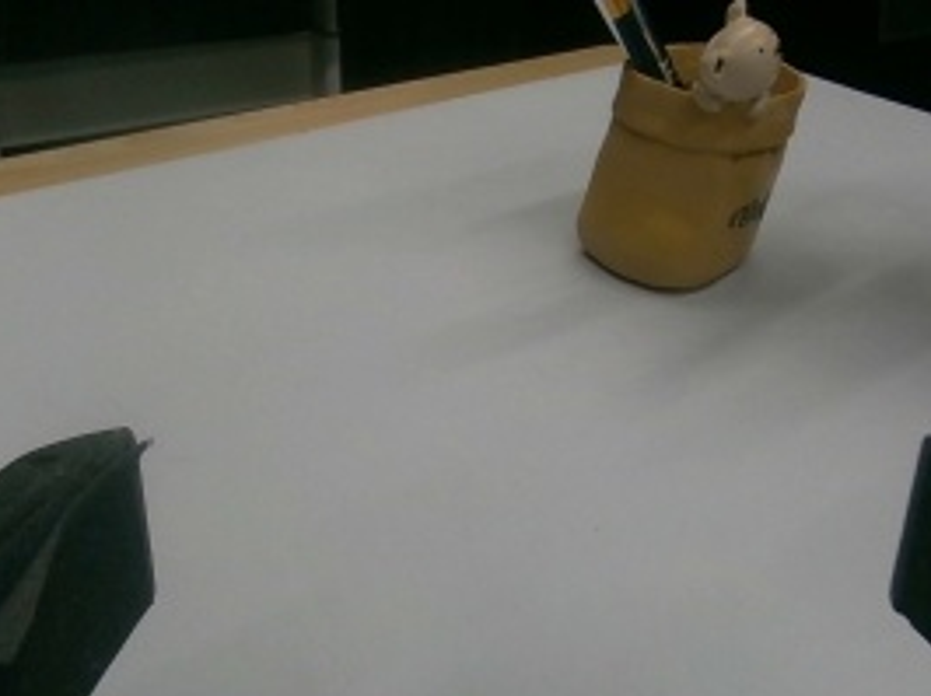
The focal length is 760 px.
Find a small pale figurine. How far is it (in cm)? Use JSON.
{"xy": [740, 54], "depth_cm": 25.4}
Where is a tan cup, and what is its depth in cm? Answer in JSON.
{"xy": [687, 159], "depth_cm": 28.6}
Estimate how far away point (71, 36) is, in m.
1.471
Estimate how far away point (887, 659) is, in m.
0.192
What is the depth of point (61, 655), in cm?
6.9
